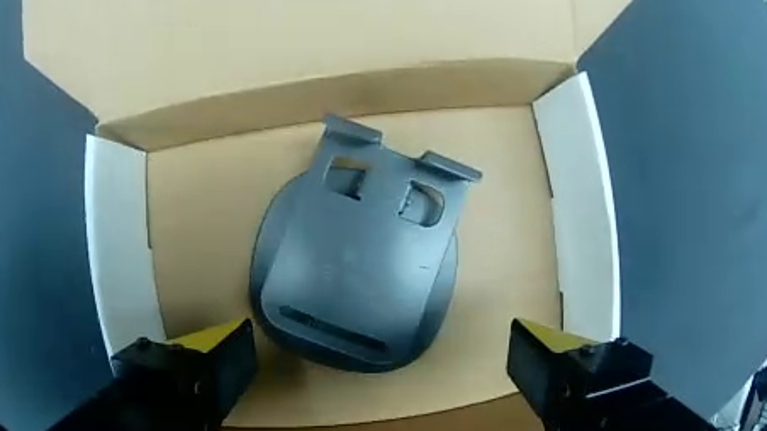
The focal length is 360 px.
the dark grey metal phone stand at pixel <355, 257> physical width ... 3.4 inches
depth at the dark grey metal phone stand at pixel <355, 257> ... 5.1 inches
